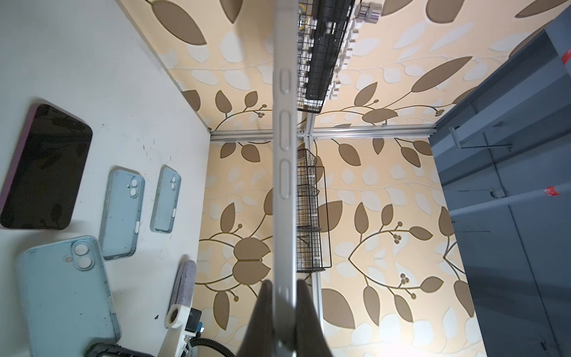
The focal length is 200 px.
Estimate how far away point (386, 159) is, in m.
0.830
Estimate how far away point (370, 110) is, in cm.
74.8
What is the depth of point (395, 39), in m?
0.493
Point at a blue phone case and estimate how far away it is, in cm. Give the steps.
Pixel: (125, 184)
Edges: (103, 213), (140, 218)
Size in the image = √((140 - 103)² + (218 - 213)²) = 37 px
Actual size ≈ 7.2 cm
Distance from the camera = focal length · actual size / size in the image = 200 · 7.2 / 37 = 38.9 cm
